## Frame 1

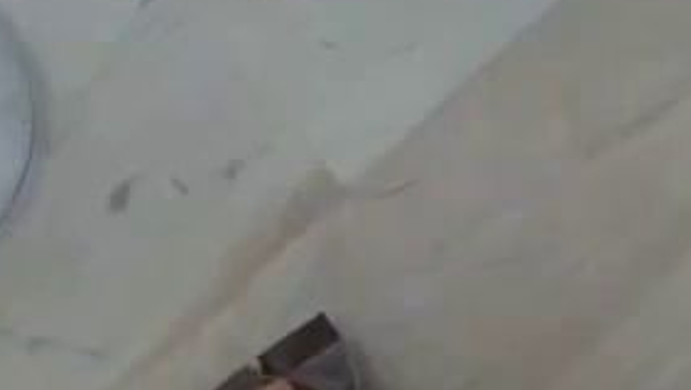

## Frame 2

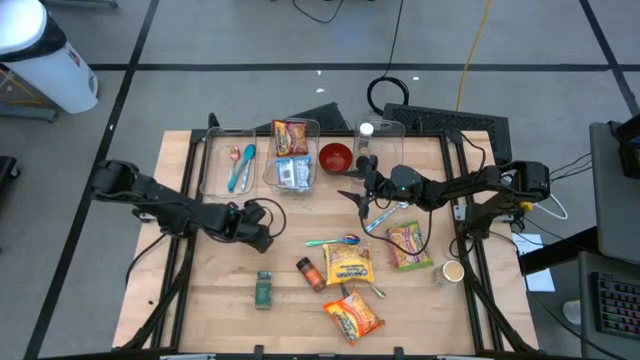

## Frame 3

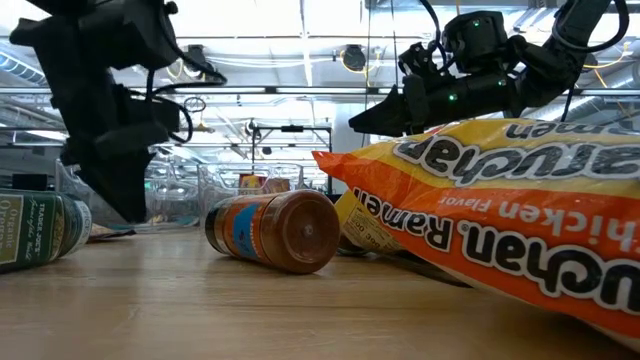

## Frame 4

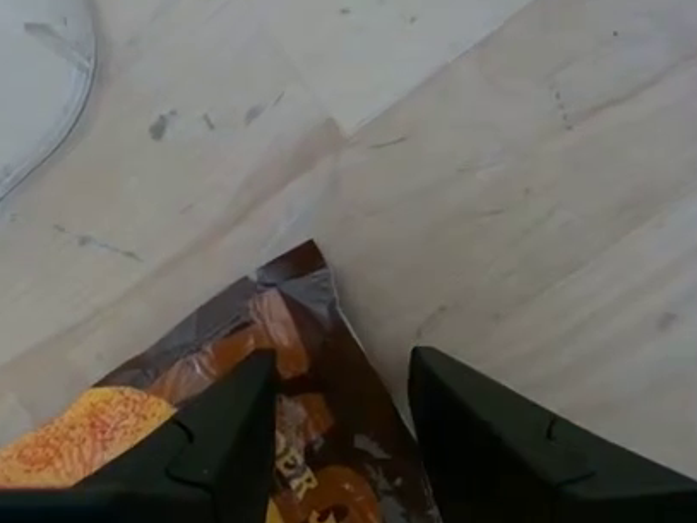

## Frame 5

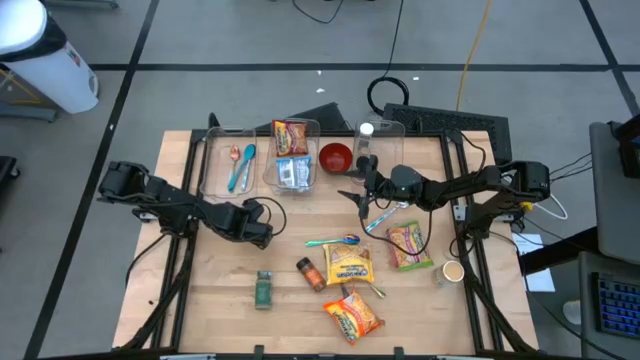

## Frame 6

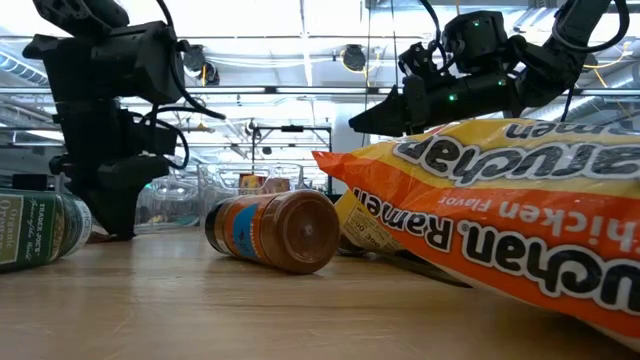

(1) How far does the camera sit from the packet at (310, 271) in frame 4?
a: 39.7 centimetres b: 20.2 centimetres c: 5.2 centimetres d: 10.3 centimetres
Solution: d: 10.3 centimetres
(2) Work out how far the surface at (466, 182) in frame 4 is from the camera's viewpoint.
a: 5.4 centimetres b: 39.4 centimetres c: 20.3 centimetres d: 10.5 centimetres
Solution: d: 10.5 centimetres
